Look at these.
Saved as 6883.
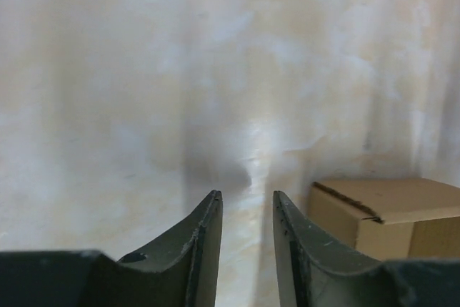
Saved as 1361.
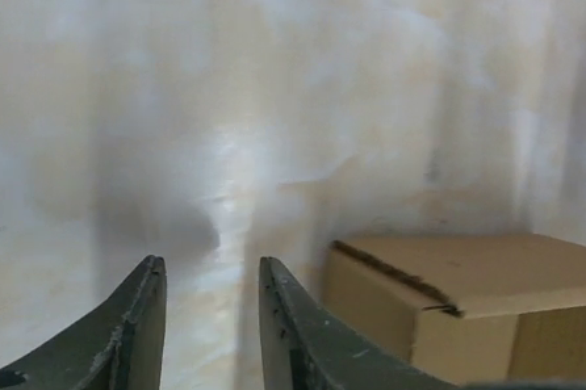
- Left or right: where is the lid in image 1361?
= right
